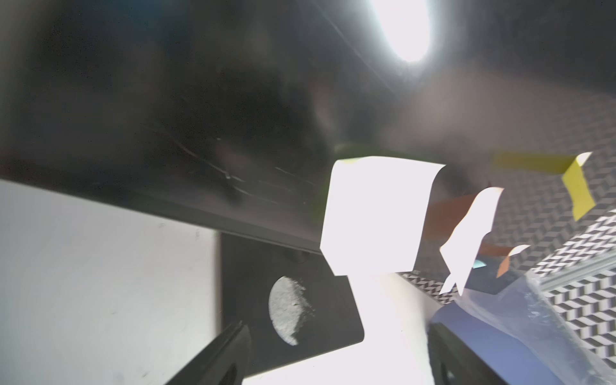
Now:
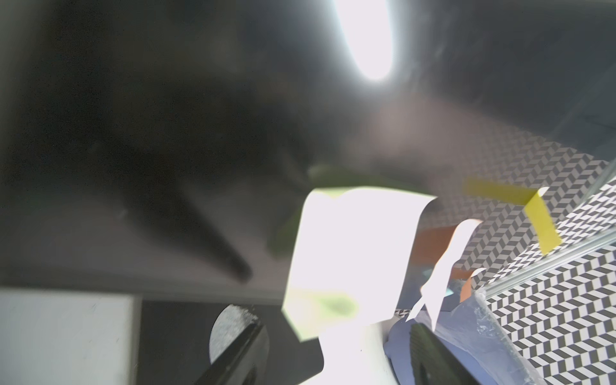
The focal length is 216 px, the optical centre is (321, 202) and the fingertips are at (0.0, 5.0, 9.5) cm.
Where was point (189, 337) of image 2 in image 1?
[254, 295]
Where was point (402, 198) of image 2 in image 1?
[413, 165]
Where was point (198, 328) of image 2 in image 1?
[260, 288]
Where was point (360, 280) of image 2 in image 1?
[378, 236]
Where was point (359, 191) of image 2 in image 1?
[371, 158]
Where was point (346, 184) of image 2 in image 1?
[364, 155]
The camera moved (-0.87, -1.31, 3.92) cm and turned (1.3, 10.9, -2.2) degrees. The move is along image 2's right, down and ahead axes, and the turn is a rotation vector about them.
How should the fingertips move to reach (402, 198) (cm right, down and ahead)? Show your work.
In image 1: (413, 165)
Lens distortion: small
With the camera's turn undone = (413, 165) rotated by (-1.3, -10.9, 2.2) degrees = (369, 175)
Disparity in x = 369 - 402 = -33 px
Pixels from centre = 369 - 321 = 48 px
Depth = (focal length * move right - pixels from centre * move ahead) / disparity = (216 * (-0.87) - 48 * 3.92) / (-33) = (-187.92 - 188.16) / (-33) = -376.08 / (-33) = 11.4 cm
Right of the camera = (x - centre x) * depth / focal length = (402 - 321) * 11.4 / 216 = 4.3 cm
Down from the camera = (y - centre y) * depth / focal length = (198 - 202) * 11.4 / 216 = -0.2 cm
From the fingertips = (right, down, depth) - fingertips = (4.3, -0.2, 11.4) - (0.0, 5.0, 9.5) = (4.3, -5.2, 1.9) cm
Between the fingers? no
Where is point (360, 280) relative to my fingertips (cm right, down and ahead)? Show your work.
In image 1: (378, 236)
Lens distortion: small, but non-square pixels can throw off triangulation
Estimated depth ≈ 11.8 cm
Right of the camera ≈ 2.1 cm
Down from the camera ≈ 4.0 cm
From the fingertips = (right, down, depth) - fingertips = (2.1, 4.0, 11.8) - (0.0, 5.0, 9.5) = (2.1, -1.0, 2.3) cm
Between the fingers? no
